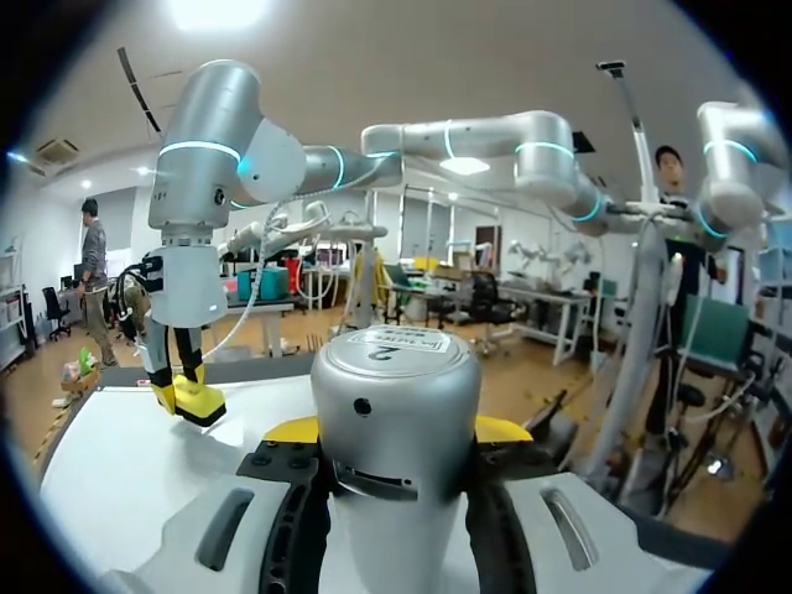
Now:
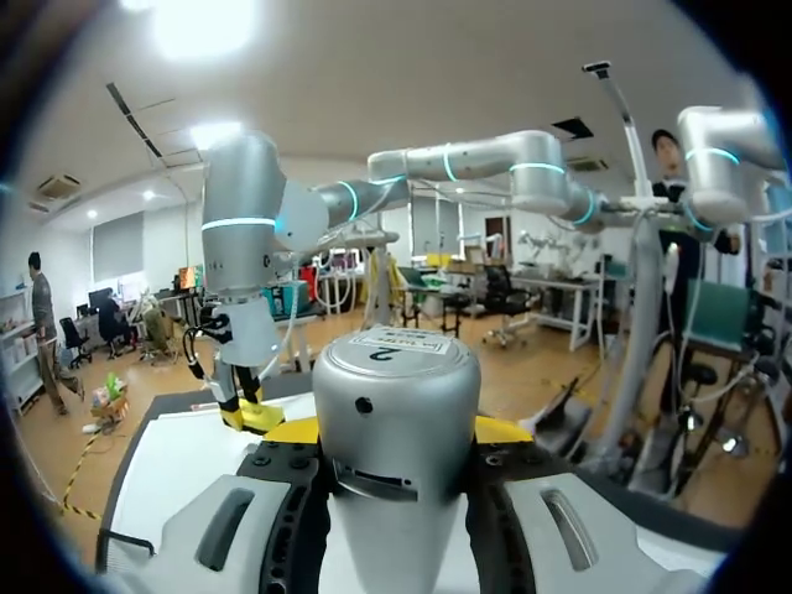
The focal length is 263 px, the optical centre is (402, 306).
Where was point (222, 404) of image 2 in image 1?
[151, 375]
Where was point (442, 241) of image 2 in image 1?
[431, 245]
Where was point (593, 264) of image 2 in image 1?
[582, 280]
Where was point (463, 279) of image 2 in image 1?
[449, 283]
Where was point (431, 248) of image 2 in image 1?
[419, 251]
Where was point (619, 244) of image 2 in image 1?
[610, 262]
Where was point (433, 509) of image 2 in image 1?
on the gripper
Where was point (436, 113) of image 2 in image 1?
[438, 113]
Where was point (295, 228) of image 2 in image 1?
[263, 171]
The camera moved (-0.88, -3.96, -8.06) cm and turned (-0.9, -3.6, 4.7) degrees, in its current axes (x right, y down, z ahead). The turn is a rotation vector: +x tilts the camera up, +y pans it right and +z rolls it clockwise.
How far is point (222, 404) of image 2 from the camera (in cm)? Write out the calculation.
In image 1: (151, 375)
Lens distortion: too large to triangulate
Depth by eye ≈ 28.0 cm
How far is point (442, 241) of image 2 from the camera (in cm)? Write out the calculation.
In image 1: (431, 245)
Lens distortion: small
With the camera's turn undone = (431, 245) rotated by (0.9, 3.6, -4.7) degrees = (443, 237)
Shift in y = 237 − 241 = -4 px, too small to triangulate
Depth by eye ≈ 489.4 cm
